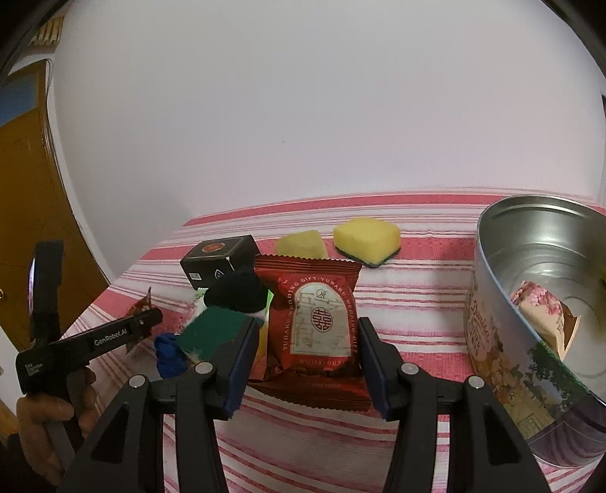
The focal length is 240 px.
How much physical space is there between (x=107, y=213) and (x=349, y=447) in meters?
1.192

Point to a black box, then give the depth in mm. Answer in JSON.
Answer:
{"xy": [218, 258], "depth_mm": 238}

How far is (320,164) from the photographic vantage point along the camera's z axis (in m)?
0.479

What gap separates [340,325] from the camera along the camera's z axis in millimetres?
103

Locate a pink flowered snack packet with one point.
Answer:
(546, 323)

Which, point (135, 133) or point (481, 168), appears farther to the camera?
point (135, 133)

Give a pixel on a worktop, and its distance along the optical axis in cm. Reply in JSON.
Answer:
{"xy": [414, 300], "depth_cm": 19.3}

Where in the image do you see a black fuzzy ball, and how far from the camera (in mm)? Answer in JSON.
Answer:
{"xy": [239, 295], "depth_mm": 206}

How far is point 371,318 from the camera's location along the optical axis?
19.0cm

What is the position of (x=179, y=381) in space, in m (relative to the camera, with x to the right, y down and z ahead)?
(-0.042, 0.045, 0.063)

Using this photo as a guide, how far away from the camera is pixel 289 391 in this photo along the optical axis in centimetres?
9.0

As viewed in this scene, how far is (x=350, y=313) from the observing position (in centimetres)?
10.8

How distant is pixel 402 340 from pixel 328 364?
0.322ft

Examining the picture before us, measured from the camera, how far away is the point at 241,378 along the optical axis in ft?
0.256

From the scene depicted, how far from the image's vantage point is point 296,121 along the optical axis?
1.443ft

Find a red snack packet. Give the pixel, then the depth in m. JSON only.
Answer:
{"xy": [316, 323], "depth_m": 0.103}

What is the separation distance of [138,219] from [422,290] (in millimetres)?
918

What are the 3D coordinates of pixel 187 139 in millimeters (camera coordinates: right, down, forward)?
(-302, -285, 525)

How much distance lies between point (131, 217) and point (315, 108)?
0.782 m

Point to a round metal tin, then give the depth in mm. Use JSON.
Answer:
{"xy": [506, 304], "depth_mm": 81}

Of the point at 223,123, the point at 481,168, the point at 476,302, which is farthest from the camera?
the point at 223,123

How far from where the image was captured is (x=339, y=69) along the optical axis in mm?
355

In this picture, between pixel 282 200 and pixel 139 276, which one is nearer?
pixel 139 276
